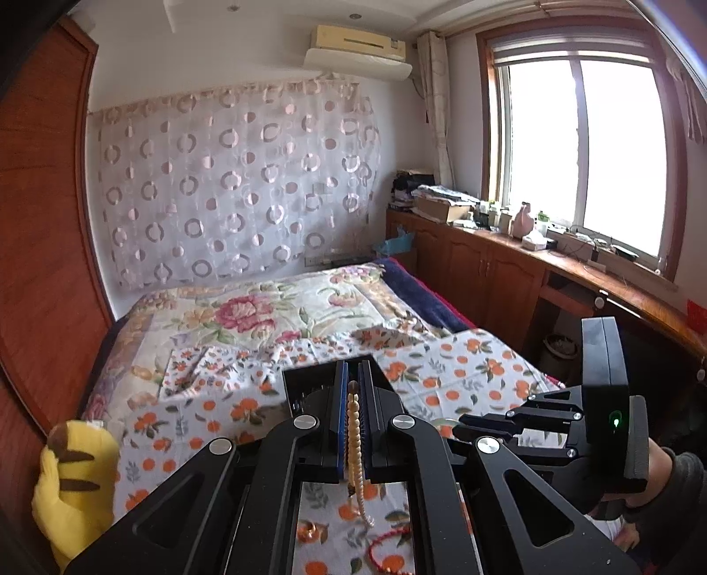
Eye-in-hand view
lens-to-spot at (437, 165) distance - 1.96 m
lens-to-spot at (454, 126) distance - 1.78 m
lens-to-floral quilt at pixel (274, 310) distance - 1.12 m
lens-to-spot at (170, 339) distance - 0.87 m
